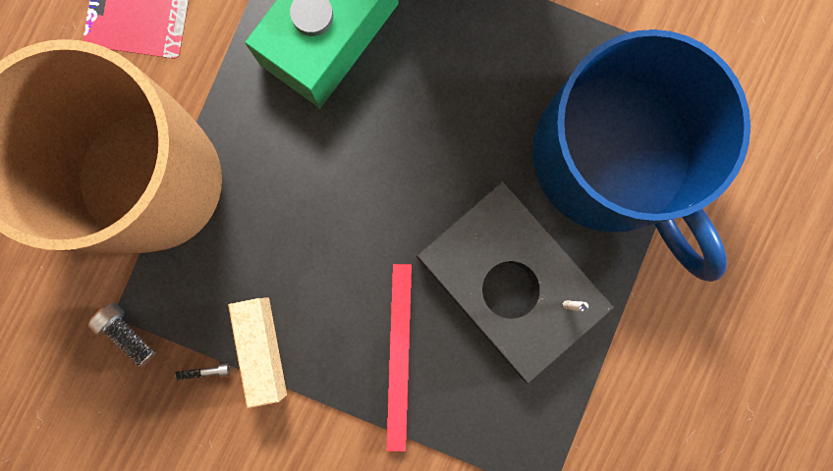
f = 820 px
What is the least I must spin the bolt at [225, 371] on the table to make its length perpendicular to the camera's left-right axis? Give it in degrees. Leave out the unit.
79
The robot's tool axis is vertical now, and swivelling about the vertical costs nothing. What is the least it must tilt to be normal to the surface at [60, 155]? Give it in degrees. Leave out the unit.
86
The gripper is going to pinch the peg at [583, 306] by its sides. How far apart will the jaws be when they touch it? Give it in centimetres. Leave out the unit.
0.4
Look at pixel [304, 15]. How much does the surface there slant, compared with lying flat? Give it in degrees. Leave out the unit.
0
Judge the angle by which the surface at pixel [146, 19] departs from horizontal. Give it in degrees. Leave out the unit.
0
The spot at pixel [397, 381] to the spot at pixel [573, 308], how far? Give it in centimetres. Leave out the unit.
10.5
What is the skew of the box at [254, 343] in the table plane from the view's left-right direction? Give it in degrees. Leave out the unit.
79
